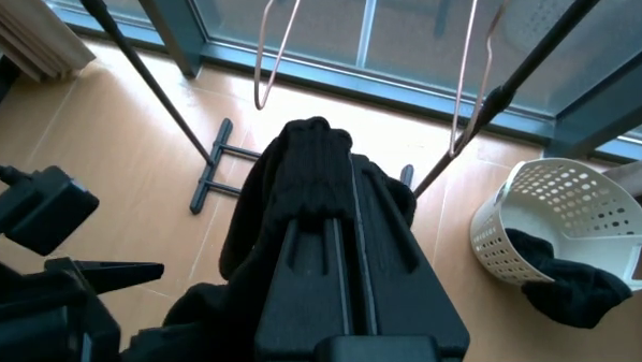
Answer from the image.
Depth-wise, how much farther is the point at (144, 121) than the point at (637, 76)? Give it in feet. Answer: It's 1.5 ft deeper.
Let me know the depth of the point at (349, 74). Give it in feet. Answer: The depth is 4.7 ft.
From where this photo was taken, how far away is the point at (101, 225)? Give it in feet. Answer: Depth: 4.4 ft.
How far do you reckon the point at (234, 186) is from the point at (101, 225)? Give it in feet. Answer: Roughly 1.8 ft.
